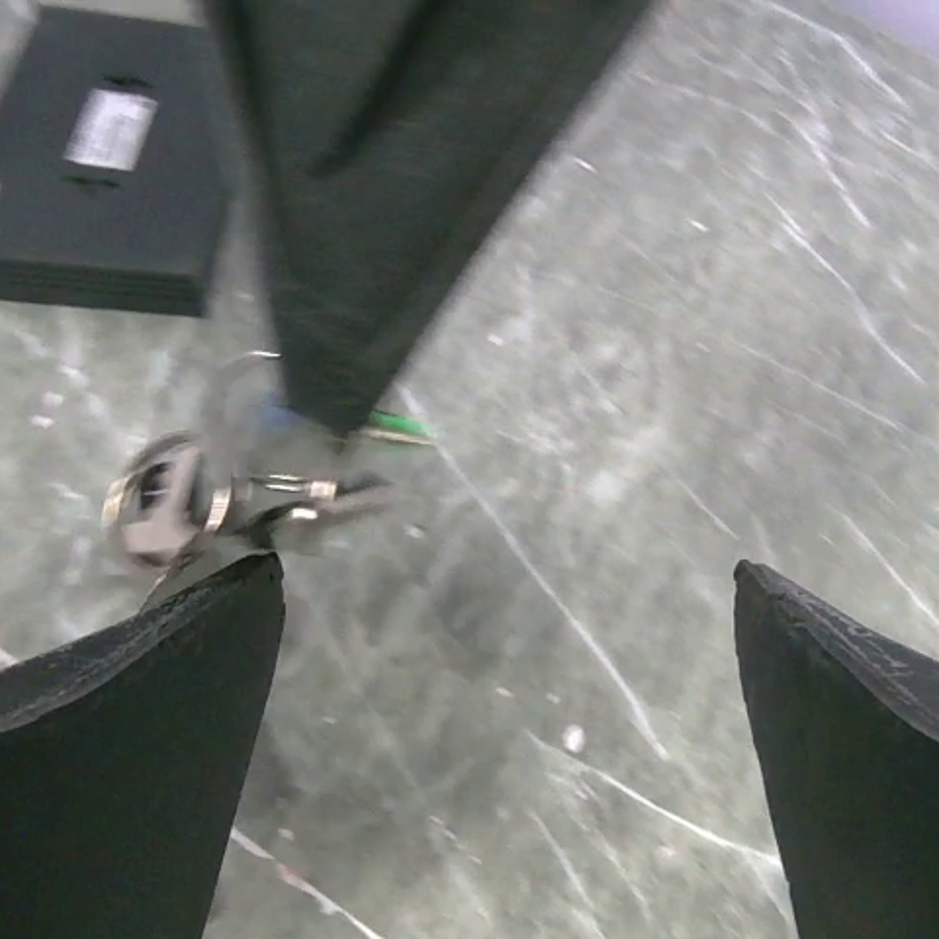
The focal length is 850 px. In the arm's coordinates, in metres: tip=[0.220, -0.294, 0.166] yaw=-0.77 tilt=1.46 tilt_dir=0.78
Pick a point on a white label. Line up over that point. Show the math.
White label: pixel (114, 122)
Going straight down, the gripper lands at: (442, 777)
Gap right in the image: about -0.162 m
Gap up in the image: about 0.253 m
Image right, in the arm's axes = (cos(yaw), sin(yaw)) = (cos(-0.77), sin(-0.77)) = (0.718, -0.696)
Image up, in the arm's axes = (-sin(yaw), cos(yaw)) = (0.696, 0.718)
Move = gap right * image right + gap up * image up = -0.162 * (0.718, -0.696) + 0.253 * (0.696, 0.718) = (0.060, 0.294) m
Goal = tip + move = (0.220, -0.294) + (0.060, 0.294) = (0.280, 0.000) m
Distance to move = sqrt(0.060^2 + 0.294^2) = 0.300 m
Lined up before moving (within 0.02 m)? 0.300 >= 0.02, so no
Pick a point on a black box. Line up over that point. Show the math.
Black box: pixel (85, 210)
Going straight down, the gripper lands at: (442, 777)
Gap right in the image: about -0.159 m
Gap up in the image: about 0.200 m
Image right, in the arm's axes = (cos(yaw), sin(yaw)) = (cos(-0.77), sin(-0.77)) = (0.718, -0.696)
Image up, in the arm's axes = (-sin(yaw), cos(yaw)) = (0.696, 0.718)
Move = gap right * image right + gap up * image up = -0.159 * (0.718, -0.696) + 0.200 * (0.696, 0.718) = (0.025, 0.254) m
Goal = tip + move = (0.220, -0.294) + (0.025, 0.254) = (0.245, -0.040) m
Distance to move = sqrt(0.025^2 + 0.254^2) = 0.255 m
Lined up before moving (within 0.02 m)? 0.255 >= 0.02, so no
